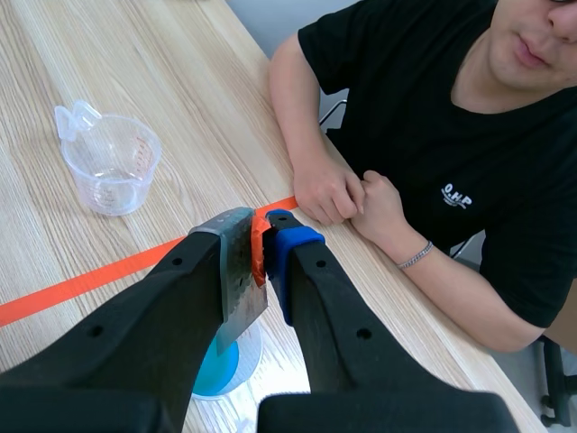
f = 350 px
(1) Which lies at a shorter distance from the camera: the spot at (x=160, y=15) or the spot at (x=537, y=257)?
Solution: The spot at (x=537, y=257) is nearer.
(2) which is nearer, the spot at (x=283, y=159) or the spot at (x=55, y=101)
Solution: The spot at (x=55, y=101) is the nearer one.
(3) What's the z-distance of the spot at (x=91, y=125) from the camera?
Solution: 0.382 m, roughly.
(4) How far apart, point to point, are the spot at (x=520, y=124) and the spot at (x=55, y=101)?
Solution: That's roughly 0.633 m.
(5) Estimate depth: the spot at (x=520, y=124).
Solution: Maybe 0.488 m.
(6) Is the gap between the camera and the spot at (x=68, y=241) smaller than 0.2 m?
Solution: no
